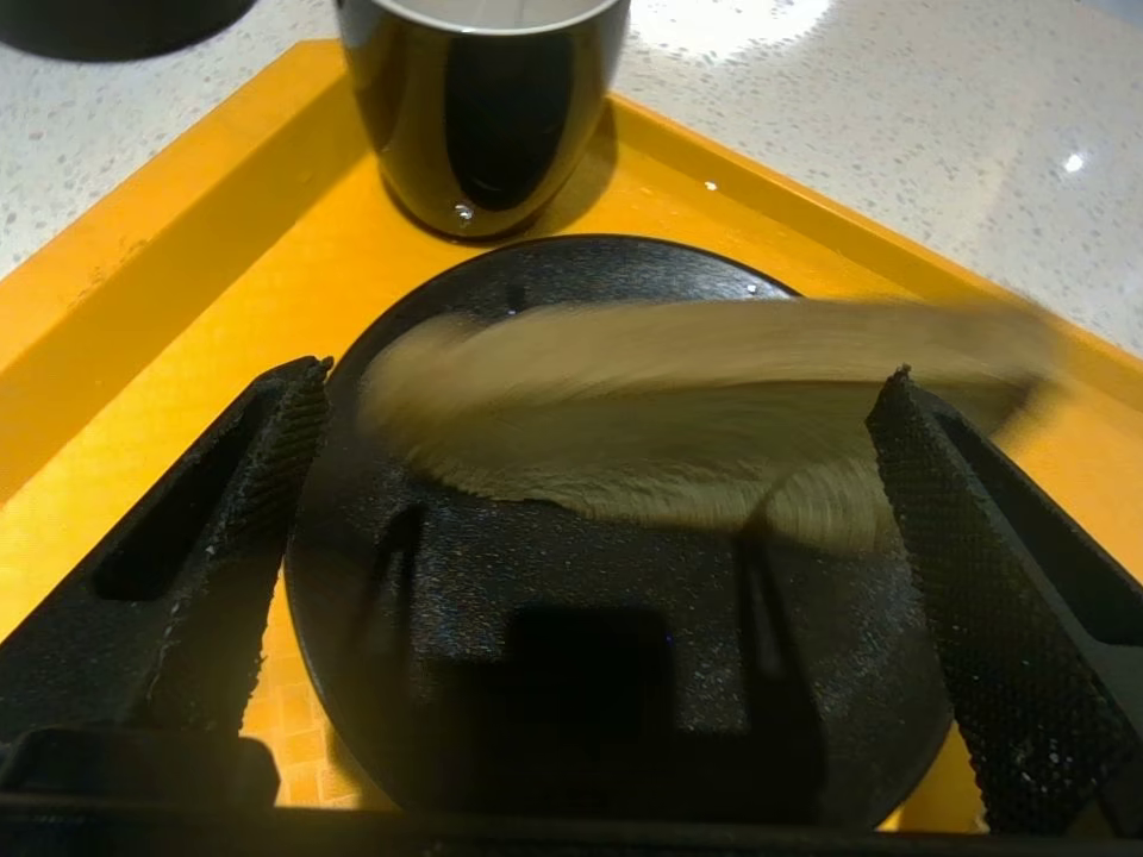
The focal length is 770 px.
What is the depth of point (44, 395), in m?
0.229
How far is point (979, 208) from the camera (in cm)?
32.2
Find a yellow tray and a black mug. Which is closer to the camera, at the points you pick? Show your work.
Yellow tray: at (120, 358), depth ≈ 24.5 cm
Black mug: at (482, 108), depth ≈ 22.0 cm
Depths: 22.0 < 24.5
Closer to the camera: black mug
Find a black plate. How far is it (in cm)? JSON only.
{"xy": [524, 268], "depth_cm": 25.8}
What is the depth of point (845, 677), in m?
0.216
